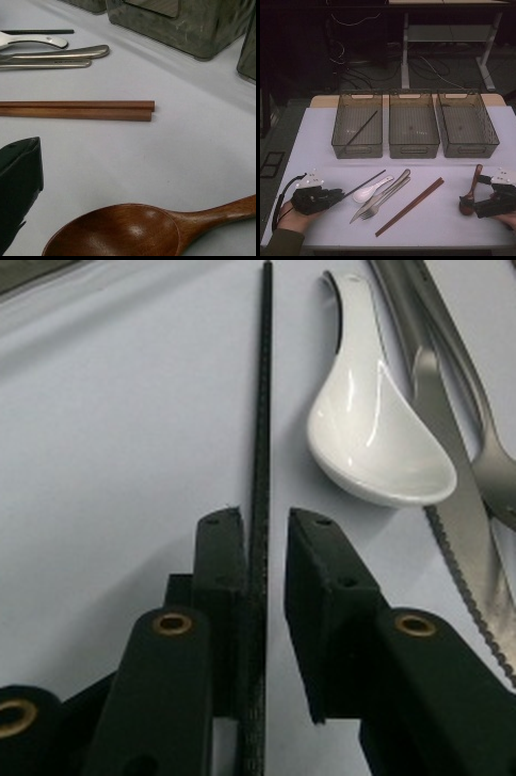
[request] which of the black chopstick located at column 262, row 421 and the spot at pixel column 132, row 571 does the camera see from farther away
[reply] I'd go with the black chopstick located at column 262, row 421.
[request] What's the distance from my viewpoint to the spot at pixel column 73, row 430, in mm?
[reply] Close to 138 millimeters.
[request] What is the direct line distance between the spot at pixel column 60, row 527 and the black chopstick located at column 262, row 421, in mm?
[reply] Roughly 70 millimeters.
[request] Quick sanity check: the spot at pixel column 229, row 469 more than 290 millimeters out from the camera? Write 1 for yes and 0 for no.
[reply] 0
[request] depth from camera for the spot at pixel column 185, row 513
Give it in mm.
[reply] The camera is 131 millimeters from the spot at pixel column 185, row 513.
